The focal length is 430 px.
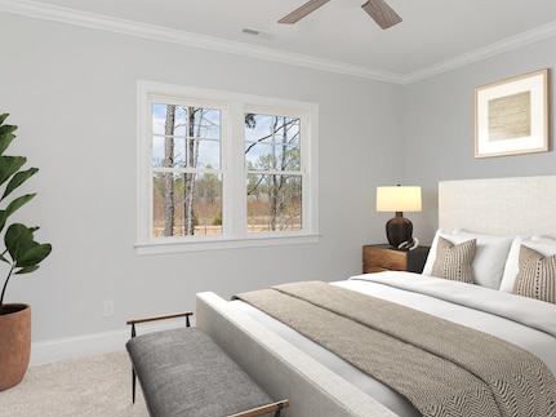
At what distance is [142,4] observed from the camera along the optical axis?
3.18 meters

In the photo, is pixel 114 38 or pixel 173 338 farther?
pixel 114 38

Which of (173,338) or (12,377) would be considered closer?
(173,338)

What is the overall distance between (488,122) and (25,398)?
421 cm

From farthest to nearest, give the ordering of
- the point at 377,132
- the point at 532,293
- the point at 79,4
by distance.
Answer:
1. the point at 377,132
2. the point at 79,4
3. the point at 532,293

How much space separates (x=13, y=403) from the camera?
2724 mm

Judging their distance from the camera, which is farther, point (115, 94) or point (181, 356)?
point (115, 94)

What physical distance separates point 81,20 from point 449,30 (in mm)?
2962

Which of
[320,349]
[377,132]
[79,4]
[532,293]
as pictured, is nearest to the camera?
[320,349]

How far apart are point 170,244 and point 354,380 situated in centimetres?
244

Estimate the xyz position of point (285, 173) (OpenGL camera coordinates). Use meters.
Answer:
(0.08, 0.35, -4.38)

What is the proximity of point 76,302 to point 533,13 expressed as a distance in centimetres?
415

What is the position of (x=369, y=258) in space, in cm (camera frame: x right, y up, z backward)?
(96, -52, -451)

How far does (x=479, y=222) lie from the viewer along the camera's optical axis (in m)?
3.82

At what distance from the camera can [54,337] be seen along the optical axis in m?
3.40

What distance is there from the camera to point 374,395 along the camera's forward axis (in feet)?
5.21

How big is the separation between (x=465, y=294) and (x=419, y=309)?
0.37 metres

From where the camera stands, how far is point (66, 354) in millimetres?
3411

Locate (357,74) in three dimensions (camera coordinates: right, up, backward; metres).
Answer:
(0.87, 1.45, -4.62)

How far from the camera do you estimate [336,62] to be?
4429mm

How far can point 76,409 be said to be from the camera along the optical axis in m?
2.63

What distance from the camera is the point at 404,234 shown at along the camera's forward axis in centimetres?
427

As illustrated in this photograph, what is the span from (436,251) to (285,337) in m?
1.82
